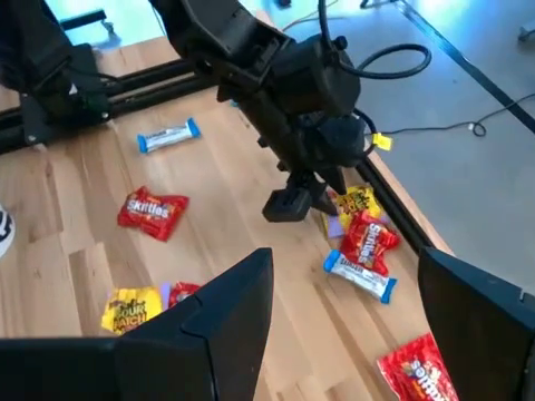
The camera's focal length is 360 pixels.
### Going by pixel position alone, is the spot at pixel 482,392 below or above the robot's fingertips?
Below

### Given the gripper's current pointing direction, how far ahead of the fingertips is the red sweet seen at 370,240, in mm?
Around 327 millimeters

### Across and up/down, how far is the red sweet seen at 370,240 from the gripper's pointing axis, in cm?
5.9 centimeters to the right, 15.7 centimeters down

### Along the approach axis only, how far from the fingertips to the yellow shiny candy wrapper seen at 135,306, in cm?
Around 25.6 centimeters

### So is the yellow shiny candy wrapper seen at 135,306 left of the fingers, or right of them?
Left

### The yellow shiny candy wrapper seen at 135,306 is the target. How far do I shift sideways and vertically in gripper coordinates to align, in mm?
224 millimeters to the left, 209 millimeters down

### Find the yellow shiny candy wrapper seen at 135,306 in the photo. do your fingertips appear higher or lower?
Higher

